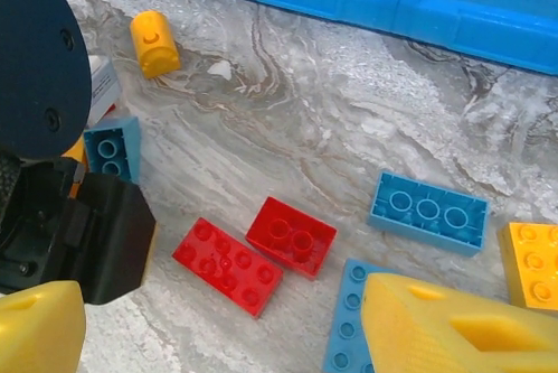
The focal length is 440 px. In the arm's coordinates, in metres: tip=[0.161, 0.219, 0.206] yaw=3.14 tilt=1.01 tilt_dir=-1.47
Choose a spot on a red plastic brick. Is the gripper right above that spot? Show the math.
Red plastic brick: pixel (209, 252)
Spot straight below the gripper: (278, 366)
Error right in the picture ≈ -0.036 m
Error up in the picture ≈ 0.064 m
Picture right, in the arm's axes = (cos(yaw), sin(yaw)) = (cos(3.14), sin(3.14)) = (-1.000, 0.002)
Picture up, in the arm's axes = (-sin(yaw), cos(yaw)) = (-0.002, -1.000)
Move = error right × picture right + error up × picture up = -0.036 × (-1.000, 0.002) + 0.064 × (-0.002, -1.000) = (0.036, -0.064) m
Target = tip + move = (0.161, 0.219) + (0.036, -0.064) = (0.197, 0.155) m
Length of the move = √(0.036² + (-0.064)²) = 0.073 m
Lined up (within 0.02 m)? 0.073 ≥ 0.02, so no
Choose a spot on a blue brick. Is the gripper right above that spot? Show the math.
Blue brick: pixel (437, 216)
Spot straight below the gripper: (278, 366)
Error right in the picture ≈ 0.105 m
Error up in the picture ≈ 0.076 m
Picture right, in the arm's axes = (cos(yaw), sin(yaw)) = (cos(3.14), sin(3.14)) = (-1.000, 0.002)
Picture up, in the arm's axes = (-sin(yaw), cos(yaw)) = (-0.002, -1.000)
Move = error right × picture right + error up × picture up = 0.105 × (-1.000, 0.002) + 0.076 × (-0.002, -1.000) = (-0.105, -0.076) m
Target = tip + move = (0.161, 0.219) + (-0.105, -0.076) = (0.056, 0.143) m
Length of the move = √((-0.105)² + (-0.076)²) = 0.130 m
Lined up (within 0.02 m)? 0.130 ≥ 0.02, so no
